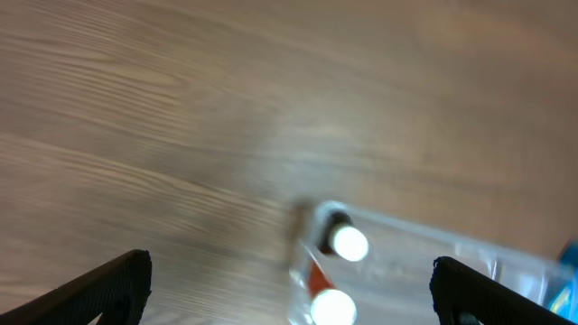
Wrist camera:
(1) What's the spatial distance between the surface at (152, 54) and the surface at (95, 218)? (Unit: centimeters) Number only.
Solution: 21.6
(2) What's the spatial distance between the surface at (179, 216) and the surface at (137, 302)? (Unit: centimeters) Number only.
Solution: 29.5
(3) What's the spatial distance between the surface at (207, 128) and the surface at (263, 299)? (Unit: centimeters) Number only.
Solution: 23.1
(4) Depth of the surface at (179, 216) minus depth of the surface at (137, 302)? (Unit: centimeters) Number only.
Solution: 27.9
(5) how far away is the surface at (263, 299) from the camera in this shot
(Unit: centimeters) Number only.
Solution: 37.7
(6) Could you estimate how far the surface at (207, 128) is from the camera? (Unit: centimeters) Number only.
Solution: 37.7
